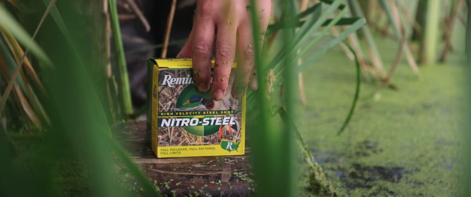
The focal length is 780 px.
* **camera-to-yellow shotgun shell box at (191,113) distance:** 83.9 centimetres
